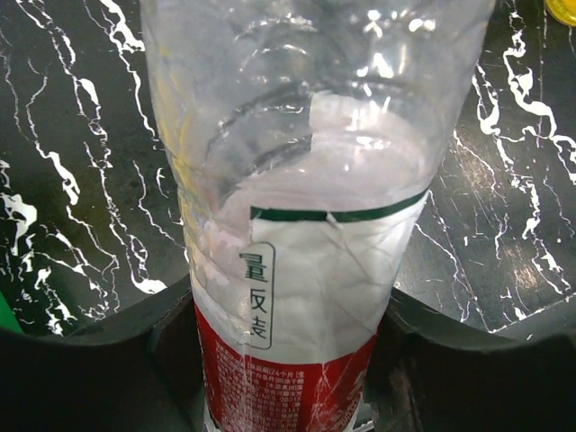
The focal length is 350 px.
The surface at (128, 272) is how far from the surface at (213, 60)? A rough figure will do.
31 centimetres.
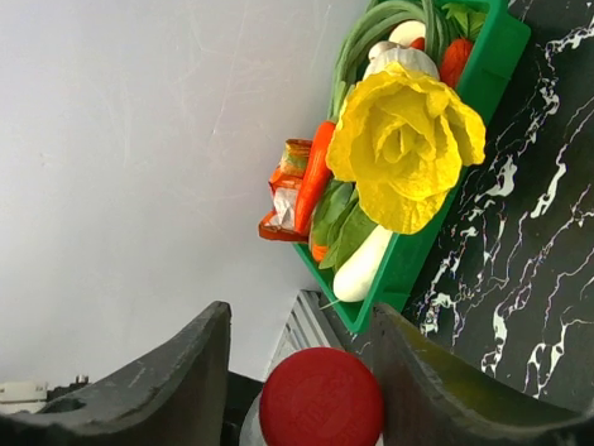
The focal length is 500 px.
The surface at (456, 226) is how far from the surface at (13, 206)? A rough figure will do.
55 centimetres.
